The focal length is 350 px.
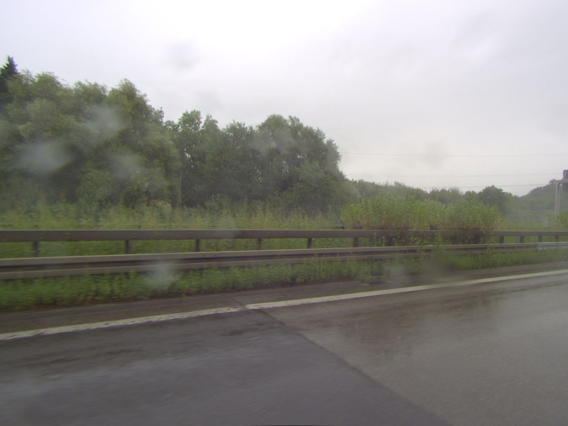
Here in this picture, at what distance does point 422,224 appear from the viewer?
407 inches

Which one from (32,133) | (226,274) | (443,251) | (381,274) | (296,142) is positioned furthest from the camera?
(296,142)

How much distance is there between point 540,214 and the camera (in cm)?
1826

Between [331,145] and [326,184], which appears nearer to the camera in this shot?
[326,184]

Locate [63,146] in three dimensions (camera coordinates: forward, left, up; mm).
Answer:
(29407, 18091, 5261)

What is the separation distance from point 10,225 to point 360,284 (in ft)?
23.6

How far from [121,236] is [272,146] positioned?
39.4 meters

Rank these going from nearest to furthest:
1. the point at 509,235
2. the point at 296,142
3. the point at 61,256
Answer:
the point at 61,256 < the point at 509,235 < the point at 296,142

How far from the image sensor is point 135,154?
103ft

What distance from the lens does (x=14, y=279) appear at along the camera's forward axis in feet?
17.8

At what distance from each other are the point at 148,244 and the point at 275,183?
109ft

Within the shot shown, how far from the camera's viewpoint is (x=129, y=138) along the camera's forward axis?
3942 cm

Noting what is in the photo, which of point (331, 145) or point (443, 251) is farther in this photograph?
point (331, 145)

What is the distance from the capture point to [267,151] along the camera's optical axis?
137ft

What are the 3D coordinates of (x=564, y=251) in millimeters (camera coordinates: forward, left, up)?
(13140, -10831, -1445)

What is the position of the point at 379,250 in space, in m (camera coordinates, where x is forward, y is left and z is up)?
(8.89, -2.46, -0.93)

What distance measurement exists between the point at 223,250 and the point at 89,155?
99.0ft

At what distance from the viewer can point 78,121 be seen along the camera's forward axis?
1141 inches

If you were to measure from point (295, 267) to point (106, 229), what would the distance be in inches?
145

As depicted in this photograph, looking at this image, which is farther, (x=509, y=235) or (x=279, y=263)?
(x=509, y=235)

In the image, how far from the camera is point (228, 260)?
22.9 feet

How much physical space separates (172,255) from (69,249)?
6.63 ft

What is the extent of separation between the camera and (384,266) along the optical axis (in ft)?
28.7
